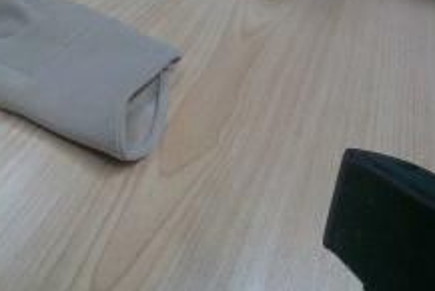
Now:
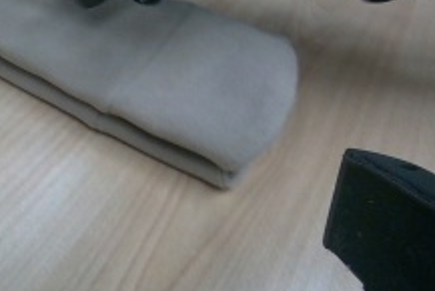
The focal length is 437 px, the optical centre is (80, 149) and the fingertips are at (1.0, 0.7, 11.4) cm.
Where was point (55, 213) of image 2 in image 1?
[14, 203]
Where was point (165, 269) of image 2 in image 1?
[122, 252]
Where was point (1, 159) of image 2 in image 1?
out of view
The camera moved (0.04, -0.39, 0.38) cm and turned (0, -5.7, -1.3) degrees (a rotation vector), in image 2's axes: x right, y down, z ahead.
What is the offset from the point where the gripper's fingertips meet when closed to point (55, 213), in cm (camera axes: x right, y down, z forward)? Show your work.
In image 1: (14, 203)
Lens distortion: small
With the camera's turn undone = (14, 203) rotated by (0, 5.7, 1.3) degrees = (57, 201)
Parallax in y = 201 - 213 = -12 px
Pixels from centre = 201 - 149 = 52 px
Depth = (focal length * move down - pixels from centre * move ahead) / parallax = (437 * (-0.39) - 52 * 0.38) / (-12) = (-170.43 - 19.76) / (-12) = -190.19 / (-12) = 15.8 cm
Right of the camera = (x - centre x) * depth / focal length = (55 - 80) * 15.8 / 437 = -0.9 cm
Down from the camera = (y - centre y) * depth / focal length = (213 - 149) * 15.8 / 437 = 2.3 cm
From the fingertips = (right, down, depth) - fingertips = (-0.9, 2.3, 15.8) - (1.0, 0.7, 11.4) = (-1.9, 1.6, 4.4) cm
Between the fingers? no
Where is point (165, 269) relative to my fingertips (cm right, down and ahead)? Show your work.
In image 1: (122, 252)
Lens distortion: small
With the camera's turn undone = (122, 252) rotated by (0, 5.7, 1.3) degrees = (164, 255)
Parallax in y = 255 - 269 = -14 px
Pixels from centre = 255 - 149 = 106 px
Depth = (focal length * move down - pixels from centre * move ahead) / parallax = (437 * (-0.39) - 106 * 0.38) / (-14) = (-170.43 - 40.28) / (-14) = -210.71 / (-14) = 15.1 cm
Right of the camera = (x - centre x) * depth / focal length = (165 - 80) * 15.1 / 437 = 2.9 cm
Down from the camera = (y - centre y) * depth / focal length = (269 - 149) * 15.1 / 437 = 4.1 cm
From the fingertips = (right, down, depth) - fingertips = (2.9, 4.1, 15.1) - (1.0, 0.7, 11.4) = (1.9, 3.4, 3.7) cm
Between the fingers? no
